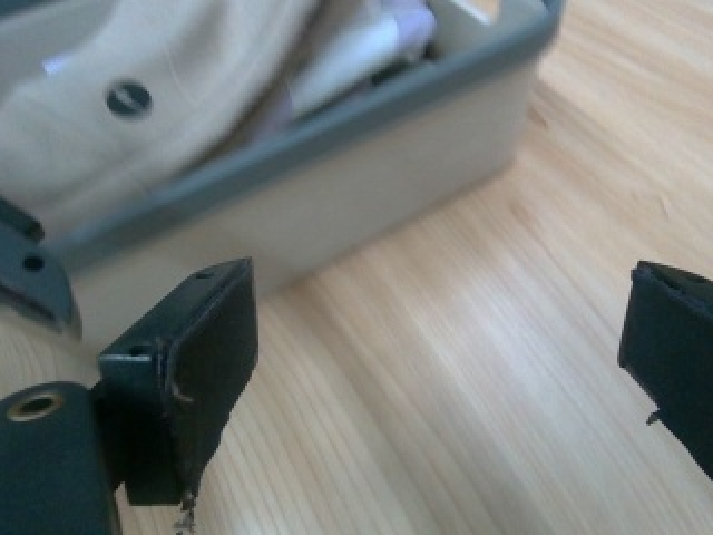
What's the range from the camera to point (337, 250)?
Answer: 23.3 cm
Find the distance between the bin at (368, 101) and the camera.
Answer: 17.0 cm
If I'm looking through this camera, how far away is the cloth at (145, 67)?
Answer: 21.4 cm
